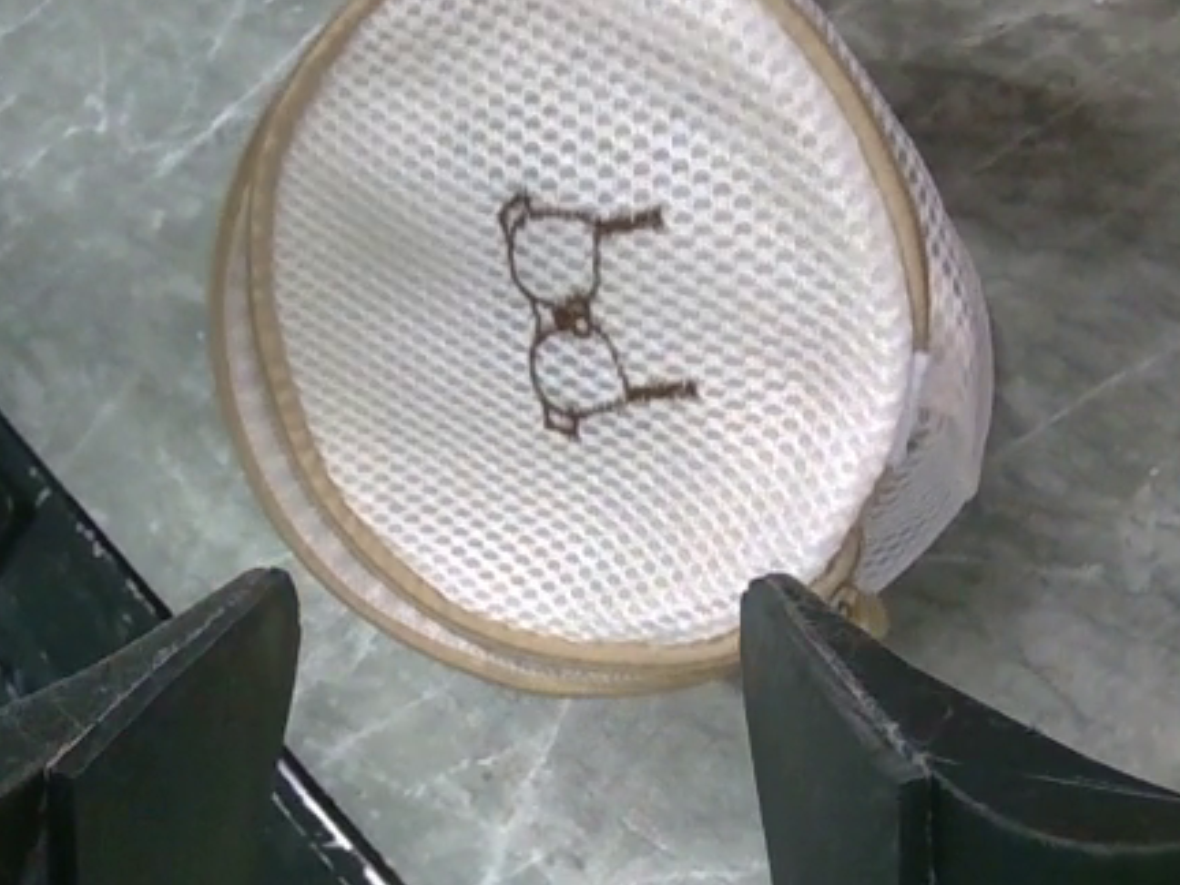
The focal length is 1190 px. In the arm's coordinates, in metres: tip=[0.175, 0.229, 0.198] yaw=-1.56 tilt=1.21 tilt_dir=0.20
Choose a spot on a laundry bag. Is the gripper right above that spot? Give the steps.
Laundry bag: pixel (605, 356)
Spot straight below the gripper: (866, 712)
Error right in the picture ≈ -0.029 m
Error up in the picture ≈ 0.069 m
Picture right, in the arm's axes = (cos(yaw), sin(yaw)) = (cos(-1.56), sin(-1.56)) = (0.011, -1.000)
Picture up, in the arm's axes = (-sin(yaw), cos(yaw)) = (1.000, 0.011)
Move = error right × picture right + error up × picture up = -0.029 × (0.011, -1.000) + 0.069 × (1.000, 0.011) = (0.069, 0.030) m
New position = tip + move = (0.175, 0.229) + (0.069, 0.030) = (0.244, 0.259) m
Distance to move = √(0.069² + 0.030²) = 0.075 m
Lined up (within 0.02 m)? 0.075 ≥ 0.02, so no
